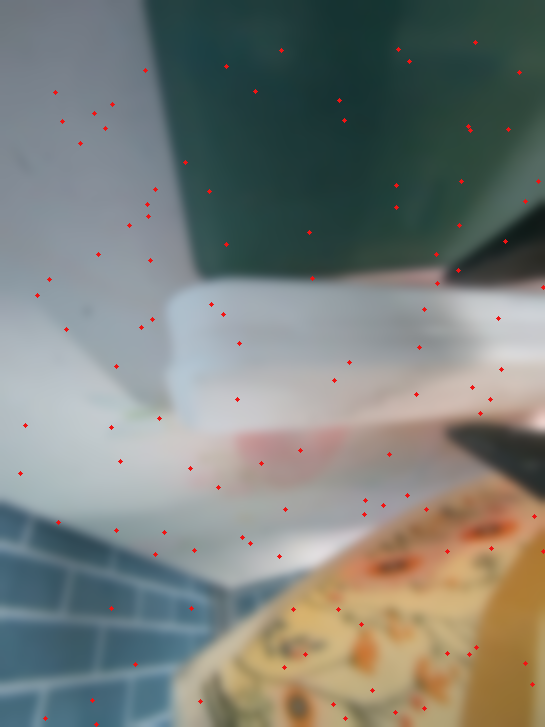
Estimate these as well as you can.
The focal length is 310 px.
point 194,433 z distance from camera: 190 millimeters
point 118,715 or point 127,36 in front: point 127,36
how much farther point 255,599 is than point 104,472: 344 millimeters
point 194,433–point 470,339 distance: 147 millimeters
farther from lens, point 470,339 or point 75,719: point 75,719
